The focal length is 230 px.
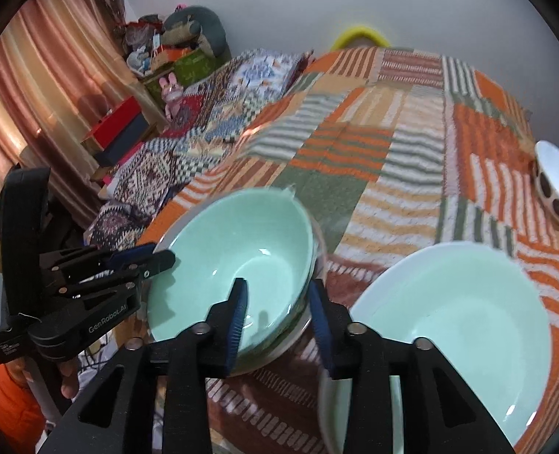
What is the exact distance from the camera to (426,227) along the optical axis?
170 mm

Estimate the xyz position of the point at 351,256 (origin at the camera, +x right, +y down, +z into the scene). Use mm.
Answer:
(61, 25, 185)

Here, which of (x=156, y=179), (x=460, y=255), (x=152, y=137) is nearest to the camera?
(x=460, y=255)

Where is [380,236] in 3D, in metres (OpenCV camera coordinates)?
(0.090, 0.008, 0.187)

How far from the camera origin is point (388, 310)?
13.0 centimetres

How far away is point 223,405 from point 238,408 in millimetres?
13

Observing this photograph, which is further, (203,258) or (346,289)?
(203,258)

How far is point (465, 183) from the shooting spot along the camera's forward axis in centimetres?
18.4

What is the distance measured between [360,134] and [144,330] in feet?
1.200

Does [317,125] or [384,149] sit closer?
[384,149]

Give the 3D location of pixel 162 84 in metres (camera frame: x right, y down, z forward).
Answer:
(-0.482, -0.598, 0.714)

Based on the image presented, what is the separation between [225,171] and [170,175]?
1.038 feet

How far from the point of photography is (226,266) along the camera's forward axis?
202 mm

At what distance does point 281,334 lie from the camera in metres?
0.118

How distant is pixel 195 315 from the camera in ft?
0.562

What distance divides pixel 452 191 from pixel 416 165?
2.43 inches

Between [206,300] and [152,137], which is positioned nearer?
[206,300]

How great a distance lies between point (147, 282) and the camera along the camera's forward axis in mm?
170

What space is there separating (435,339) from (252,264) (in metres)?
0.161

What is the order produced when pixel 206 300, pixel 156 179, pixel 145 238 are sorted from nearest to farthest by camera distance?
pixel 206 300
pixel 145 238
pixel 156 179

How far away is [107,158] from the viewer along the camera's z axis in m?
0.688

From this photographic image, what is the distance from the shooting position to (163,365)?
62 millimetres

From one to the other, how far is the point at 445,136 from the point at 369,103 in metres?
0.153
